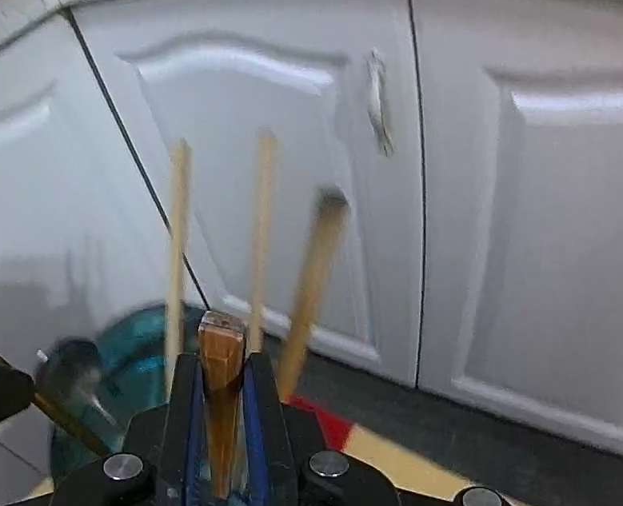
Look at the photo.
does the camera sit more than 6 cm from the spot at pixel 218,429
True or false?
true

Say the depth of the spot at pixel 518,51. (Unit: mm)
approximately 353 mm

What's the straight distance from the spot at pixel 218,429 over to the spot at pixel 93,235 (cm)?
approximately 65.3 cm

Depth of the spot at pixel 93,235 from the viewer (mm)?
approximately 693 mm

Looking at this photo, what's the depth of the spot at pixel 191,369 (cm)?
approximately 11.0 cm

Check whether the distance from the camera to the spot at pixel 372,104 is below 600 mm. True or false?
true

